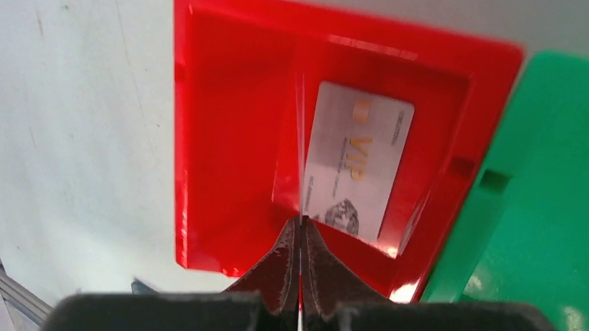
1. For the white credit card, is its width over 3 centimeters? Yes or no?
Yes
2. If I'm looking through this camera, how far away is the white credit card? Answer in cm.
19.1 centimeters
